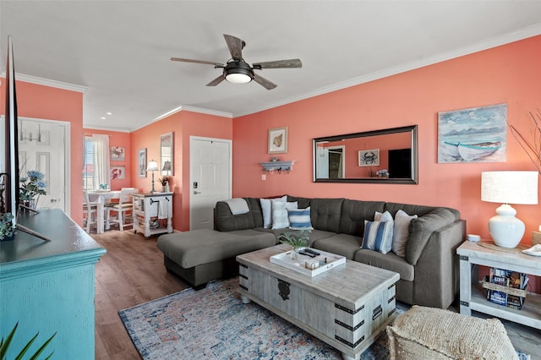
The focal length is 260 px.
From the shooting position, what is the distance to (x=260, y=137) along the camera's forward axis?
5.31 meters

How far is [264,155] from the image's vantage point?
523 cm

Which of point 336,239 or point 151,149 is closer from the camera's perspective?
point 336,239

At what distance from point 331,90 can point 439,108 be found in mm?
1534

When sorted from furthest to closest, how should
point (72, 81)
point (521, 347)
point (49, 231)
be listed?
1. point (72, 81)
2. point (521, 347)
3. point (49, 231)

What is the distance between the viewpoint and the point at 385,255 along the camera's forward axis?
2604mm

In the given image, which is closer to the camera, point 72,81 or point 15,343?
point 15,343

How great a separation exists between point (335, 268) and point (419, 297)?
34.7 inches

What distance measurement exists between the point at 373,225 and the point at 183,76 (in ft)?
10.1

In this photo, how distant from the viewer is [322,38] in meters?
2.64

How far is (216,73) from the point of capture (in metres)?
3.55

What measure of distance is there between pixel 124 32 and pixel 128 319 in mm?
2631

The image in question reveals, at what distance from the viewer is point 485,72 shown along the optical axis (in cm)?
274

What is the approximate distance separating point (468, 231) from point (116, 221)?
661 cm

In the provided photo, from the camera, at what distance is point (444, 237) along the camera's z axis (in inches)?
92.5

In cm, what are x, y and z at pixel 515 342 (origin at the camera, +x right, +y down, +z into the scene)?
(185, 123, 200)

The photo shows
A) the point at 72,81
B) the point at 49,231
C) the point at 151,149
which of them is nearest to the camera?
the point at 49,231

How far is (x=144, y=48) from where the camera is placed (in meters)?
2.82

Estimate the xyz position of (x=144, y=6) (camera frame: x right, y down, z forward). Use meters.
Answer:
(-1.01, -1.40, 2.13)

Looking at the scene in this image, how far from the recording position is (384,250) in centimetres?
265

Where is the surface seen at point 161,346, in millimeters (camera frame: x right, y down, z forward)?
(-811, 1230, 1963)

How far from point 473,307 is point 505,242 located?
63 centimetres

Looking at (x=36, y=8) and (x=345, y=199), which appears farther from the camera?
(x=345, y=199)
